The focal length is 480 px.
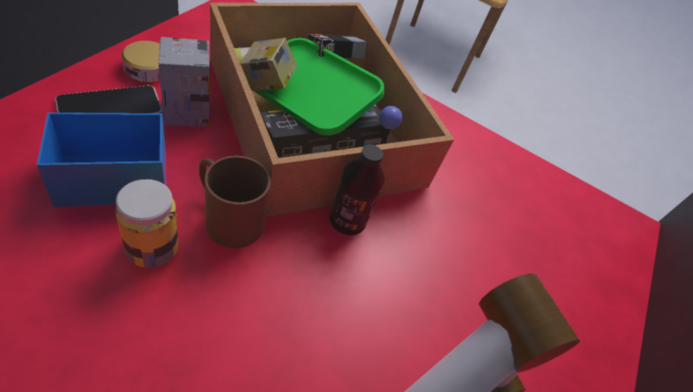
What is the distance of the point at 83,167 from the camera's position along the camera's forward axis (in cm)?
63.4

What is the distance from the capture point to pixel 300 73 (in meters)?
0.854

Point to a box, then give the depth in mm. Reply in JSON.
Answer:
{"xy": [269, 64], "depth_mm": 760}

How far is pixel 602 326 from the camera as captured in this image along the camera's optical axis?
0.752 meters

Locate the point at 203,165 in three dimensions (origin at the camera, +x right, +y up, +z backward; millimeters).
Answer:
(-202, 43, -685)

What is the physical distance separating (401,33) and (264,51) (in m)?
1.864

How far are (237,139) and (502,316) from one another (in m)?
0.589

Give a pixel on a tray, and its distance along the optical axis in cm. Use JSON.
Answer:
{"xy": [325, 90], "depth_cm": 82.2}

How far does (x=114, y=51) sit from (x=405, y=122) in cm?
56.5

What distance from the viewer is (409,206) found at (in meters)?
0.825

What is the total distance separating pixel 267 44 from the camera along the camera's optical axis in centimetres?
79.1

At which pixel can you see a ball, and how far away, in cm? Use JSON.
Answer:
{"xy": [391, 118], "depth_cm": 78.4}

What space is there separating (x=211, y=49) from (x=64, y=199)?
40.8 centimetres

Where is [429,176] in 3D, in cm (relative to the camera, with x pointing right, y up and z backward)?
(14.3, 3.3, -83.4)

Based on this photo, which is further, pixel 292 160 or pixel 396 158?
pixel 396 158

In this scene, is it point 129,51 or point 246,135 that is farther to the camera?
point 129,51

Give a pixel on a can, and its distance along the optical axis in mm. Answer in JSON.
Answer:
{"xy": [141, 60], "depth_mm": 860}

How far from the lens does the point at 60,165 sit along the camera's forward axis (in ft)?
2.040

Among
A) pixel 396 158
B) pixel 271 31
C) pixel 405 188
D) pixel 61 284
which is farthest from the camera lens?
pixel 271 31

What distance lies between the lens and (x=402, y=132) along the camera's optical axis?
89.5cm

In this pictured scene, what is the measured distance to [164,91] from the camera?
0.768 m
